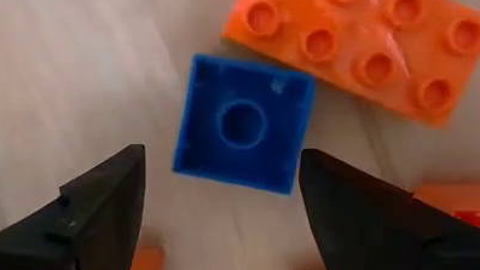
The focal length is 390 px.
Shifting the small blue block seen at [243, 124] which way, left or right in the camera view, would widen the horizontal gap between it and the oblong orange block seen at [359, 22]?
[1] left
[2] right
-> [1]
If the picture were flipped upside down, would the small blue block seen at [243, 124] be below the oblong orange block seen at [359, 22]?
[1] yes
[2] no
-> [2]
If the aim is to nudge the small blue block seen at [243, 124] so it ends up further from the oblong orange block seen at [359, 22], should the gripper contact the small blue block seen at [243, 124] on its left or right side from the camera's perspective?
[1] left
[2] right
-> [2]
